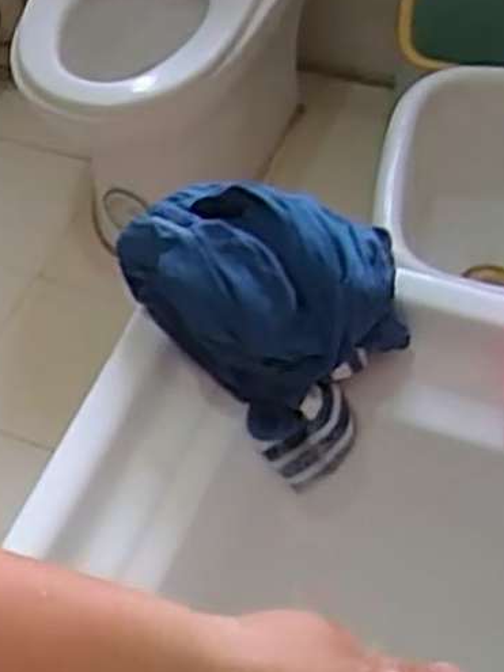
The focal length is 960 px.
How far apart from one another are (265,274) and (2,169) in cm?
142.3

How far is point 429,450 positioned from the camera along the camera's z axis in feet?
1.86

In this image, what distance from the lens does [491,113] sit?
137.2 centimetres

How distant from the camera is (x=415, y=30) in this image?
67.80 inches

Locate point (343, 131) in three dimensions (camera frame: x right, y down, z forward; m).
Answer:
(0.191, -0.434, 2.089)

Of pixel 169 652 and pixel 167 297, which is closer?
pixel 169 652

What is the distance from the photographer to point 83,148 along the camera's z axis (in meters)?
1.87

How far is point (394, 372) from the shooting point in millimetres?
581

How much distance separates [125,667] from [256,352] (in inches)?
8.90

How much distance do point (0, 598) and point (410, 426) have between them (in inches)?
12.00

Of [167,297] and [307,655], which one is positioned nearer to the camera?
[307,655]

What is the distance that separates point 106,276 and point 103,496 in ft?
4.02

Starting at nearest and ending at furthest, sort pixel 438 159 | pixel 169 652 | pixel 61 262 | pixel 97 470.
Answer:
1. pixel 169 652
2. pixel 97 470
3. pixel 438 159
4. pixel 61 262

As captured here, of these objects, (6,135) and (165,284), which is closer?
(165,284)

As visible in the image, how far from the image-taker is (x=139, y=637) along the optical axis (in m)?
0.33

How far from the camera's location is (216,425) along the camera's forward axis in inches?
21.65

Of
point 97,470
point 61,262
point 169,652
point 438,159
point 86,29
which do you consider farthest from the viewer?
point 61,262

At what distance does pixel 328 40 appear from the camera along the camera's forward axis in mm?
1947

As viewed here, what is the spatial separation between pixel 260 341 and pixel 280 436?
0.07m

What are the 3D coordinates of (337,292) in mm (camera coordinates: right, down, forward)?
(45, -23, 515)

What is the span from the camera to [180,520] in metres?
0.51

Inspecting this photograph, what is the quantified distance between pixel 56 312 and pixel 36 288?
0.199ft

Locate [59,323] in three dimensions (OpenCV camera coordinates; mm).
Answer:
(-348, -22, 1723)
